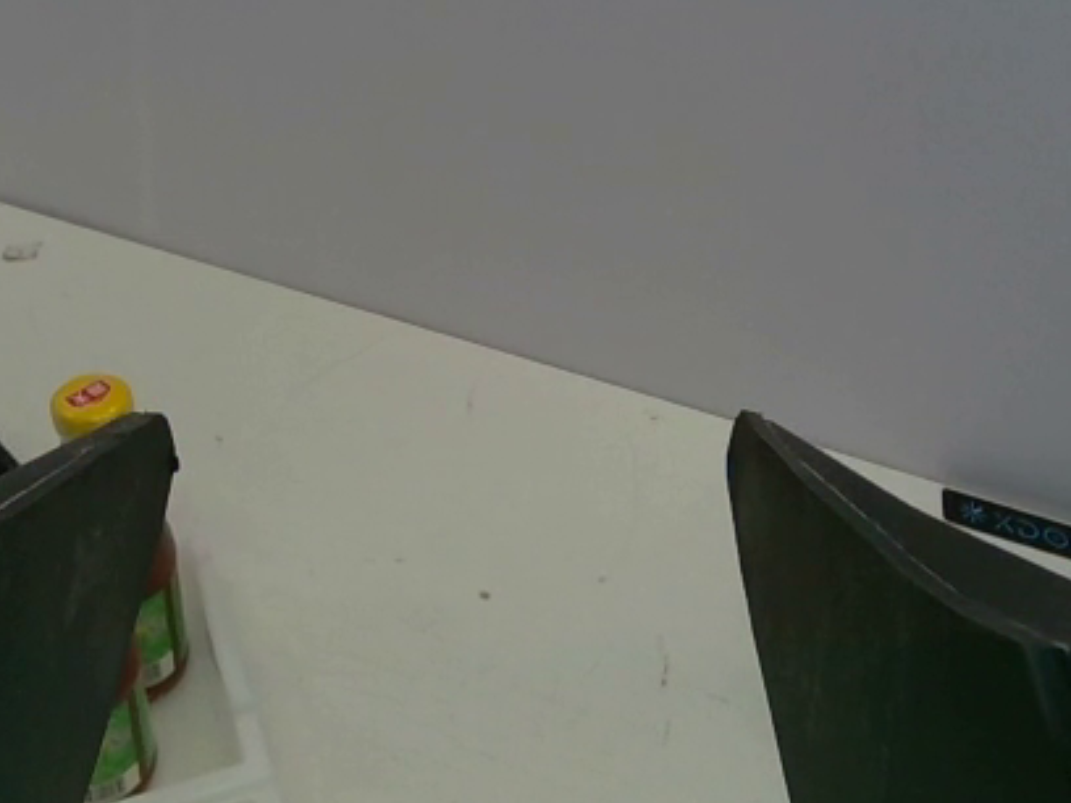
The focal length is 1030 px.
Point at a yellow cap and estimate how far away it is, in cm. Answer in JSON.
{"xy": [87, 402], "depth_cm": 42.7}
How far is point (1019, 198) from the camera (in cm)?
60.5
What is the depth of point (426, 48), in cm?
66.5
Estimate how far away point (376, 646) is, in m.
0.572
